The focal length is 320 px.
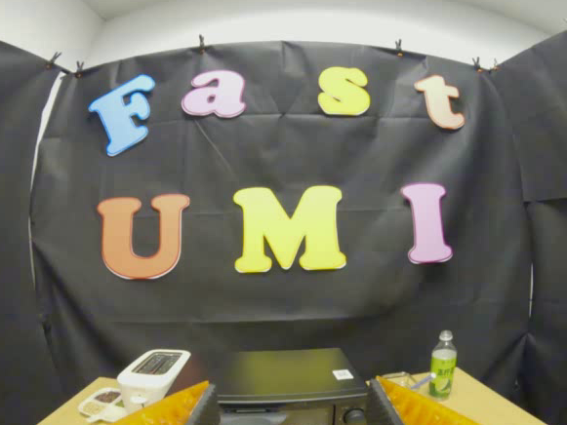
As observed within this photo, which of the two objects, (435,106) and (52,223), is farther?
(435,106)

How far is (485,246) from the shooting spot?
92.5 centimetres

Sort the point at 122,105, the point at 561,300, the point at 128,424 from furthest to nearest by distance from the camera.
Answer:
the point at 122,105 → the point at 561,300 → the point at 128,424

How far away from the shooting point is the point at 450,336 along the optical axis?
56.8cm

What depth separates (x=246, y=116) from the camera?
1.041 metres

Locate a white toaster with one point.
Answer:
(154,373)

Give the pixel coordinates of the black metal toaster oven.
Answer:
(288,403)

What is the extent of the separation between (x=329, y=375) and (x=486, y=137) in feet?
3.687

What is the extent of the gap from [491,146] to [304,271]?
89.2 centimetres

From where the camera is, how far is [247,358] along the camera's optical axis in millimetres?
542

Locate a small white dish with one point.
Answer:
(101, 403)

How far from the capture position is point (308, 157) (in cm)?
101.9

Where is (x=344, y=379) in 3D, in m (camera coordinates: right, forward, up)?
(0.095, 0.426, -0.295)

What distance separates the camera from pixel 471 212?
95.9 cm

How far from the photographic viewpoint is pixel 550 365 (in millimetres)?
678

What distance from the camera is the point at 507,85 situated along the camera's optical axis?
3.344ft

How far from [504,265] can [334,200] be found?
0.640 meters

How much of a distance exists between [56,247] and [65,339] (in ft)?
1.135

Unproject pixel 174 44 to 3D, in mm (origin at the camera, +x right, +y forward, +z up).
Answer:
(-460, 1135, 859)

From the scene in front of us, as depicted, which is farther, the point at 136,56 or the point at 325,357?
the point at 136,56

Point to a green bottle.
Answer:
(444, 364)
